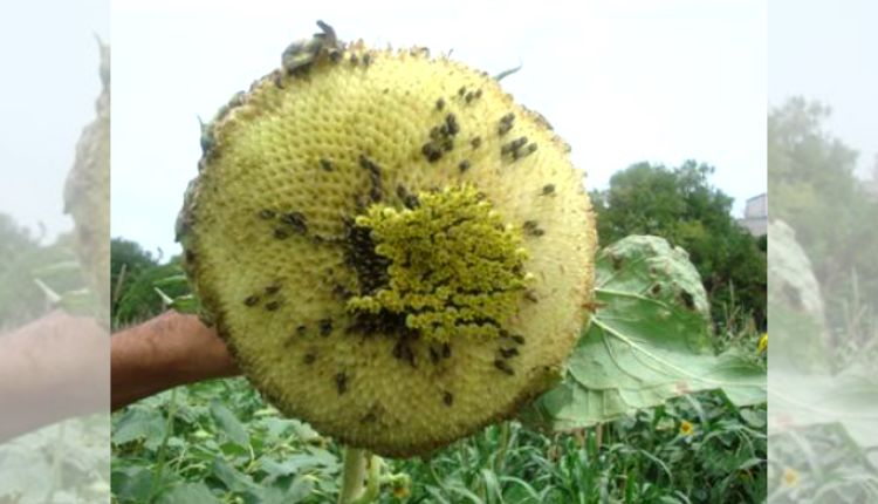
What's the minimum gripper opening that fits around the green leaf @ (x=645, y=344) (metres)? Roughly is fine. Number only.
0.2

